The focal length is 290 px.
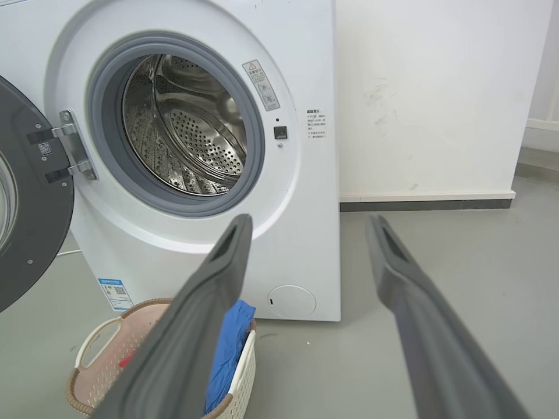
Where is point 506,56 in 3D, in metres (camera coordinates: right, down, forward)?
(0.706, -0.478, 0.817)

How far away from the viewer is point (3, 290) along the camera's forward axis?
522 millimetres

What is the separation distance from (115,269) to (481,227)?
3.736 feet

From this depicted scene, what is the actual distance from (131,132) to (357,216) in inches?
32.42

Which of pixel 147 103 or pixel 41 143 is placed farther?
pixel 147 103

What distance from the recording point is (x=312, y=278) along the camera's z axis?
2.036 feet

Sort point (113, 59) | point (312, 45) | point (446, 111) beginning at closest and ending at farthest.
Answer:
point (312, 45), point (113, 59), point (446, 111)

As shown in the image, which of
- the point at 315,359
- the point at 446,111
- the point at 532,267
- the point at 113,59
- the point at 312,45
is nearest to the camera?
the point at 312,45

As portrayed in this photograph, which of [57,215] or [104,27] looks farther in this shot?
[57,215]

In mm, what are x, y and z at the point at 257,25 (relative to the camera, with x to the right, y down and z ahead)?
(-32, -264, 411)

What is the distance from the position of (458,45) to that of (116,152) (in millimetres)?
989

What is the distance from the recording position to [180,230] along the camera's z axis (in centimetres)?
64.2

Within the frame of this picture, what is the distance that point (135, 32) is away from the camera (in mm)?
468

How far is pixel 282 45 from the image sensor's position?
0.416 metres

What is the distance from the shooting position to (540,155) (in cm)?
128.5

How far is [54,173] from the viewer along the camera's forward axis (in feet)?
1.813

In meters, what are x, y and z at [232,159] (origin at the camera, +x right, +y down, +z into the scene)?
(-0.147, -0.160, 0.930)

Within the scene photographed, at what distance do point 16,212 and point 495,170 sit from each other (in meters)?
1.336

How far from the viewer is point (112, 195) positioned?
63.5cm

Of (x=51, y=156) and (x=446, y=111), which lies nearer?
(x=51, y=156)

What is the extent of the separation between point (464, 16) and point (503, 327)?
871 mm

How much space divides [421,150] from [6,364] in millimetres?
1359

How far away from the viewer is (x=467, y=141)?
3.143 feet
